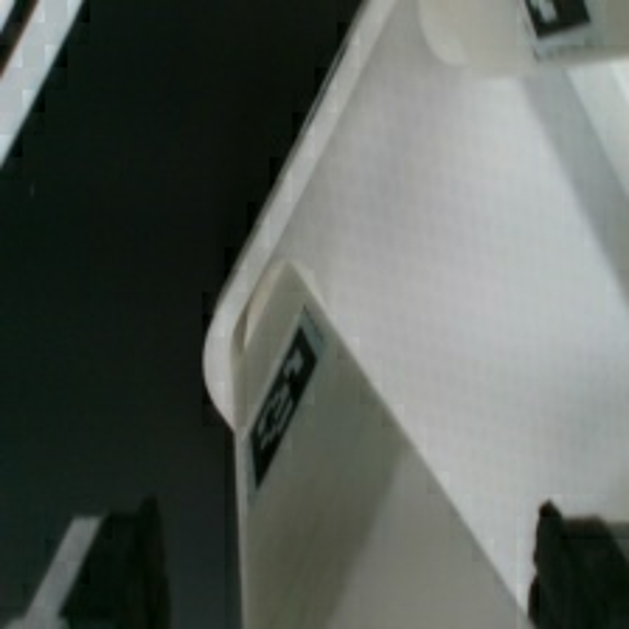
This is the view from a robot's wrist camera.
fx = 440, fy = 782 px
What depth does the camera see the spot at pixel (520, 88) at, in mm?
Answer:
185 mm
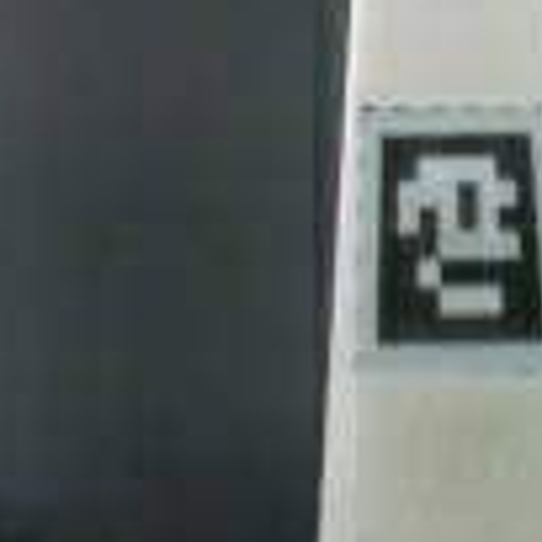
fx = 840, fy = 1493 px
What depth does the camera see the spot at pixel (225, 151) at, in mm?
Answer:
323 mm
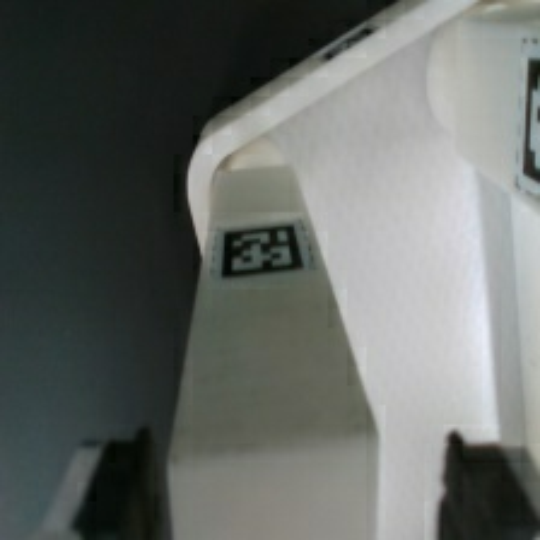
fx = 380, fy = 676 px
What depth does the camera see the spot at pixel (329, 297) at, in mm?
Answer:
80 mm
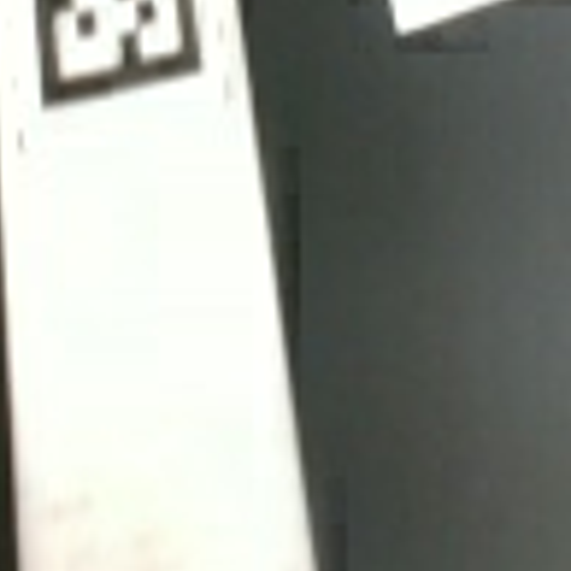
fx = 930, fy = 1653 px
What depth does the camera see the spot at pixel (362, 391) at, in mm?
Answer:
140 mm
